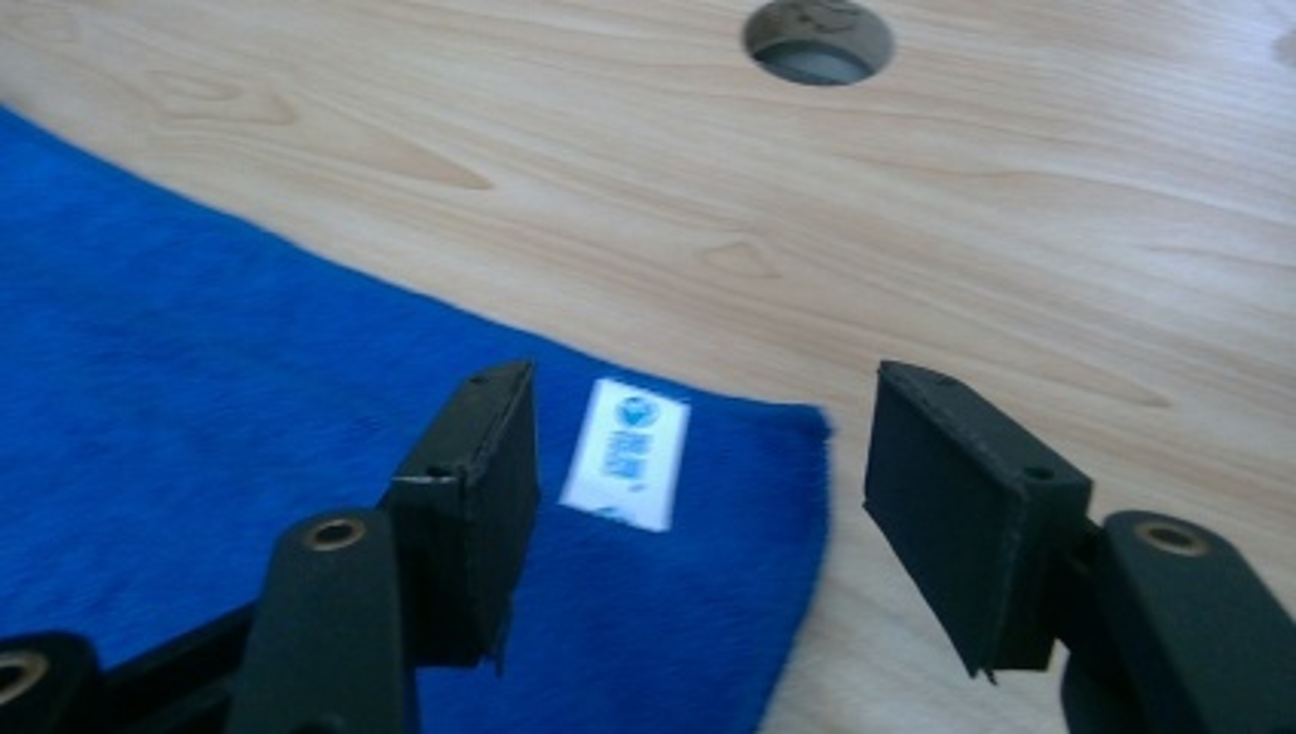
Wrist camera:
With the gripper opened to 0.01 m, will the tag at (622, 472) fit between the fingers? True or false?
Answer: false
